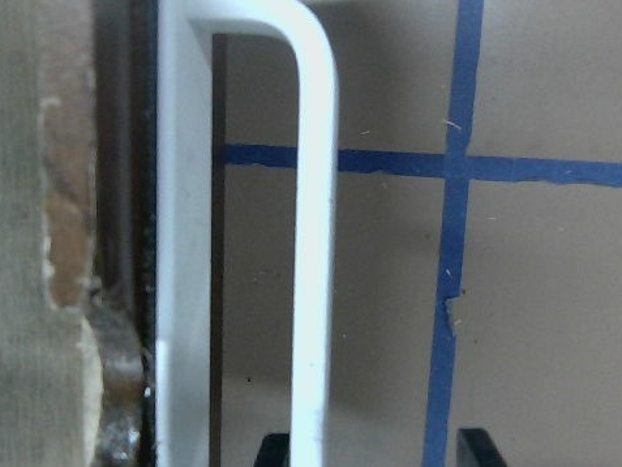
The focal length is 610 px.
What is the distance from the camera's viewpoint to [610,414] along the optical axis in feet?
0.768

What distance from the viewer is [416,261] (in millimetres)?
256

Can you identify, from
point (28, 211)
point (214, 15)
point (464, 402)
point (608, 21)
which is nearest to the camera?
point (214, 15)

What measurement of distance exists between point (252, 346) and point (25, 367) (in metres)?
0.123

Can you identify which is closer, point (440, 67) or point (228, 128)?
point (440, 67)

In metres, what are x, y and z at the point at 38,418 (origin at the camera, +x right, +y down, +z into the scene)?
(-0.079, 0.054, 0.177)

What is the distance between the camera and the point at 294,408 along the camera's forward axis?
0.137 meters

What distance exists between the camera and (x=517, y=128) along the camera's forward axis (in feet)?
0.783

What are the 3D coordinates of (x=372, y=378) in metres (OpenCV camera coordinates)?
(0.027, 0.065, 0.267)

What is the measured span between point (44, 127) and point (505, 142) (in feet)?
0.600

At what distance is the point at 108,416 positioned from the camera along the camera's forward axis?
121 mm

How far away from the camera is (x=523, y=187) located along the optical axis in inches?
9.43

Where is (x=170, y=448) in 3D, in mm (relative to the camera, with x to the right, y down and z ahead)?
(-31, 47, 133)

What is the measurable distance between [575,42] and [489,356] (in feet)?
0.422

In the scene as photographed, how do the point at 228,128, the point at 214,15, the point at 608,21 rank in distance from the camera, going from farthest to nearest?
the point at 228,128
the point at 608,21
the point at 214,15

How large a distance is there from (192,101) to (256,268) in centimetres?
15.3

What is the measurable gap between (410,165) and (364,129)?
25 mm

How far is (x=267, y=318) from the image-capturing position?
0.925 feet

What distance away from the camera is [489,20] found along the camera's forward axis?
24.0cm

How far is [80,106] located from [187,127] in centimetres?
3.1

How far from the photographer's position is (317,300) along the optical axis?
0.134 m

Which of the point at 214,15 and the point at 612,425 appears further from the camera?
the point at 612,425

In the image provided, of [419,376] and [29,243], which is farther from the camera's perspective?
[419,376]
